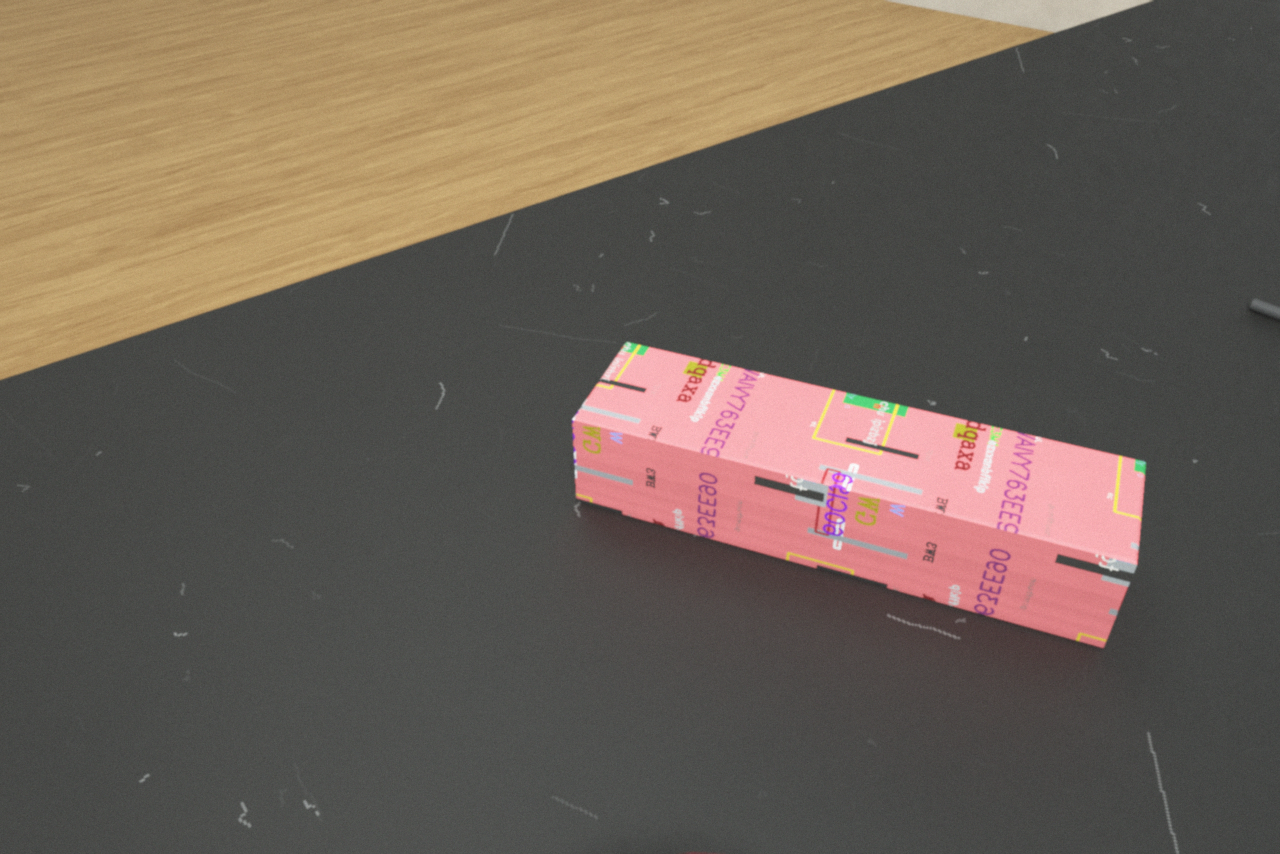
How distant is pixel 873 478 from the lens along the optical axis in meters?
0.33

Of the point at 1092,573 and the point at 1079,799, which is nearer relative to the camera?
the point at 1079,799

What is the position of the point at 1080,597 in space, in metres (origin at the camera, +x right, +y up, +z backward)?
(0.125, -0.048, -0.322)

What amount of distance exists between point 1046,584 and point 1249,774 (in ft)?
0.23

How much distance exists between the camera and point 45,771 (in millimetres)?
300

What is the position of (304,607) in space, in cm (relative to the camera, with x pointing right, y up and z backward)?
(-10.2, -5.5, -34.4)

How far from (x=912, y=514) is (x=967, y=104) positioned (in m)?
0.37

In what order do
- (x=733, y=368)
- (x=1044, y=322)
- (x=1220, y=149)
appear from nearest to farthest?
(x=733, y=368), (x=1044, y=322), (x=1220, y=149)

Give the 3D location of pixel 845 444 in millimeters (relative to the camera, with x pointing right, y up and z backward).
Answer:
(62, -5, -344)

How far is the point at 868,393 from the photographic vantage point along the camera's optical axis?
1.387 ft

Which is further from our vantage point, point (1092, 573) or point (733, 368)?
point (733, 368)

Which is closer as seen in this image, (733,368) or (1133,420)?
(733,368)

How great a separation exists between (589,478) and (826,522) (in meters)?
0.08

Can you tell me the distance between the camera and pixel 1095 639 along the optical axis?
1.079 ft

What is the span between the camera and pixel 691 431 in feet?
1.15

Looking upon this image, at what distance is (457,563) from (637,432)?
0.07m

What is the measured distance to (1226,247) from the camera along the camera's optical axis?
0.50 meters

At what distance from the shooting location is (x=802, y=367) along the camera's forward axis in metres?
0.43

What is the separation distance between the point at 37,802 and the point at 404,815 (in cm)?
9.6

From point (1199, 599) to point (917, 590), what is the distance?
3.39 inches

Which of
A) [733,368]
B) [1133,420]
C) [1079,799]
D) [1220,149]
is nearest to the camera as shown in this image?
[1079,799]

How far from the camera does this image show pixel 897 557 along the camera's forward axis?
33.9 cm

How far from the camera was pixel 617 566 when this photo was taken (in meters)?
0.36
